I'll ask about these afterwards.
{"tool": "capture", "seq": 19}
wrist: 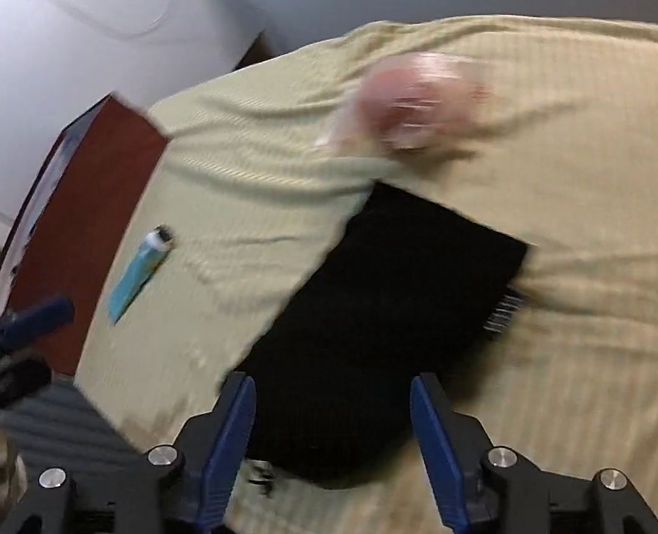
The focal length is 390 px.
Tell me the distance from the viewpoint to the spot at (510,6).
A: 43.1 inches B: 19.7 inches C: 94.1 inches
B

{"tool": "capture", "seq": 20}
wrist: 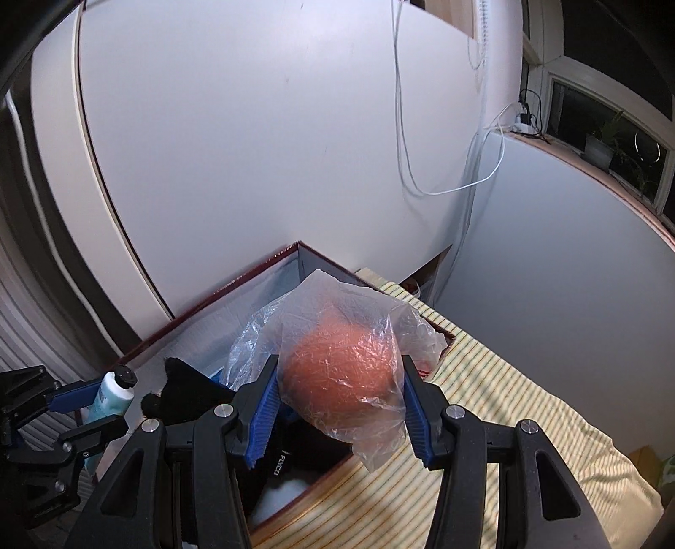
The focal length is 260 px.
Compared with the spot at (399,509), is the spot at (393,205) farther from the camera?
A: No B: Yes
B

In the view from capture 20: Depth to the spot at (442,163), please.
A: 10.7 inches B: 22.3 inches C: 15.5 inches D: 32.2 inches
C

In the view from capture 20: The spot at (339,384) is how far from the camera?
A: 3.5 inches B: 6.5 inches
A

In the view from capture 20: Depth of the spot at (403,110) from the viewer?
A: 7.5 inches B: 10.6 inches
B

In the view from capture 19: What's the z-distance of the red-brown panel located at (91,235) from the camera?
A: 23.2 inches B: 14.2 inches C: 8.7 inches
B

